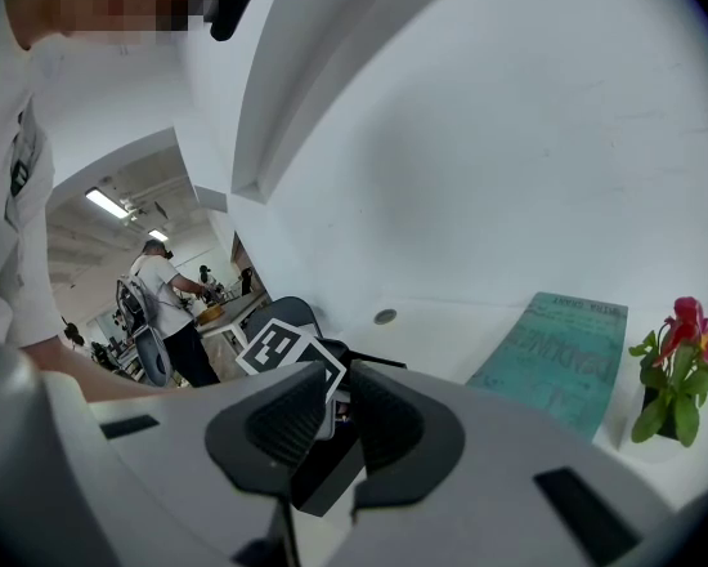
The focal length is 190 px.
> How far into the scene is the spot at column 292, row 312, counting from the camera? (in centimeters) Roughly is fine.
105
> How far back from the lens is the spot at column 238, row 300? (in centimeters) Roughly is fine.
193
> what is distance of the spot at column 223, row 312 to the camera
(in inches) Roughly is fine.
66
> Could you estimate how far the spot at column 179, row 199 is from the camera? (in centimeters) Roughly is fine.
265
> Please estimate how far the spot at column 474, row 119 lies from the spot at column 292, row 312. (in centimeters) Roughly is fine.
107
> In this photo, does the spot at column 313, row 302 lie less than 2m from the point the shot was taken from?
yes
